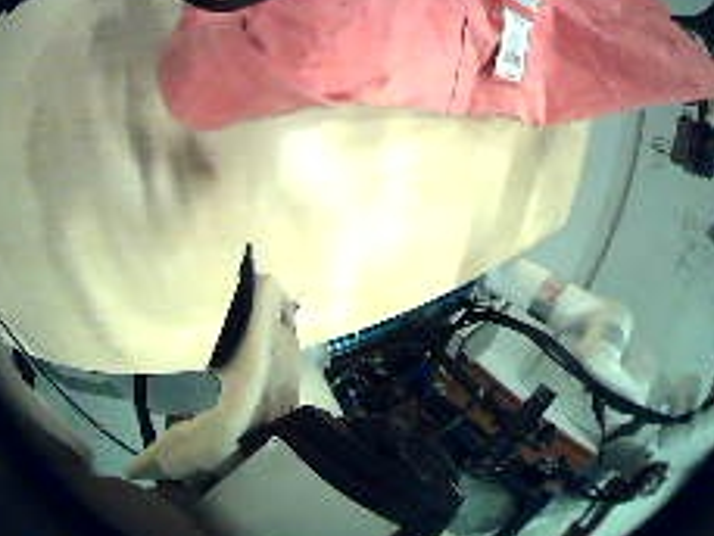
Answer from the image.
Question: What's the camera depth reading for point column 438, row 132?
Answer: 174 mm

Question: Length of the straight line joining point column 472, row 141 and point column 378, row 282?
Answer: 176 mm

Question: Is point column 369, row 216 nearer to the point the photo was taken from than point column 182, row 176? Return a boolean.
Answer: false

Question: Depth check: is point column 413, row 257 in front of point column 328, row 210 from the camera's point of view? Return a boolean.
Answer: false

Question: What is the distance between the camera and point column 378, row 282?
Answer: 247 mm

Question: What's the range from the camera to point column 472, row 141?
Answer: 200 mm

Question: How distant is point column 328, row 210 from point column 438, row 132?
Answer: 118 mm

